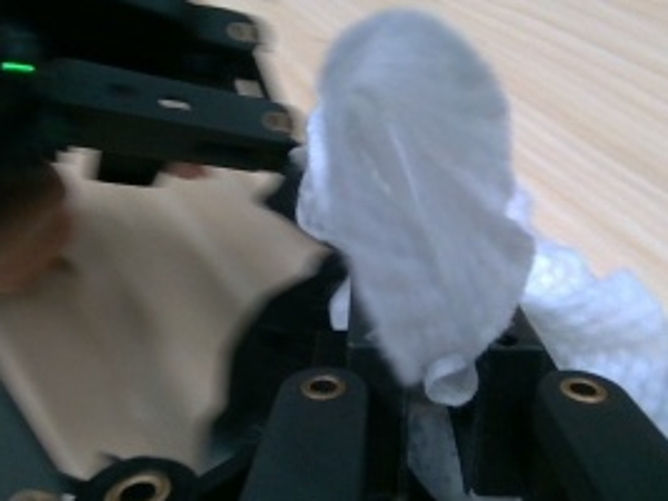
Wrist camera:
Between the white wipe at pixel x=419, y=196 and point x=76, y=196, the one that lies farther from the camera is point x=76, y=196.
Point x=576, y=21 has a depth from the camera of 24.2 centimeters.
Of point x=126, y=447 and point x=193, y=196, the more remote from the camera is point x=193, y=196.
